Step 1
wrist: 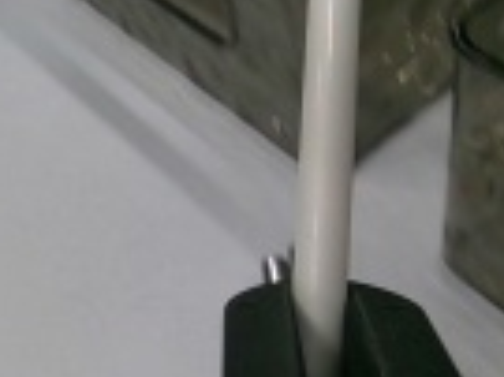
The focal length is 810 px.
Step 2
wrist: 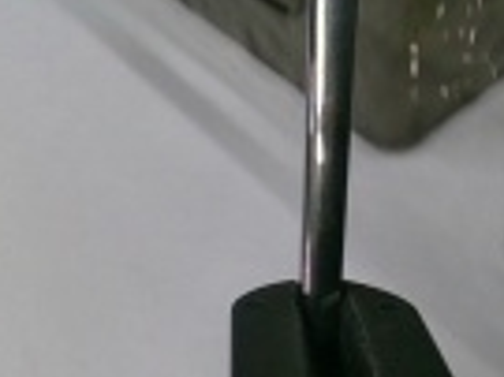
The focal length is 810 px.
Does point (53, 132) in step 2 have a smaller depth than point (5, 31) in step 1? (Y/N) Y
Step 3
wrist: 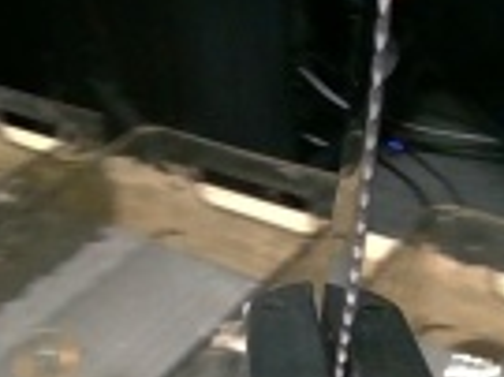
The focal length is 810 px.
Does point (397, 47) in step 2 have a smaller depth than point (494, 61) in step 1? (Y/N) N
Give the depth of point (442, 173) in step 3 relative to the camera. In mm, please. 1808
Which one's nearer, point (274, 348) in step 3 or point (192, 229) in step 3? point (274, 348) in step 3
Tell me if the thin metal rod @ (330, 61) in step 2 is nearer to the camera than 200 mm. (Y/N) Y
